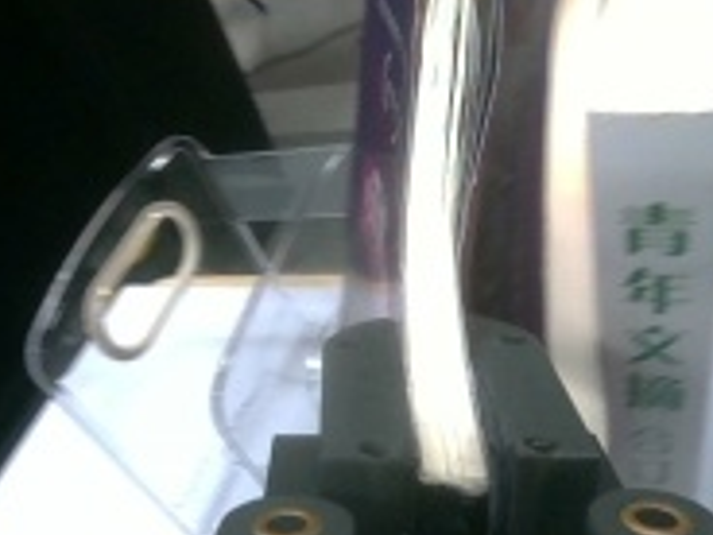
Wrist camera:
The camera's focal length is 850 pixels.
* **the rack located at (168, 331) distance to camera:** 39 centimetres
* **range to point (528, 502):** 7 centimetres
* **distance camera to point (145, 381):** 37 centimetres
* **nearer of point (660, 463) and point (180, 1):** Point (660, 463)
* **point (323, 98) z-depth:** 205 centimetres
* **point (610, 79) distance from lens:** 10 centimetres
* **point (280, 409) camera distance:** 33 centimetres
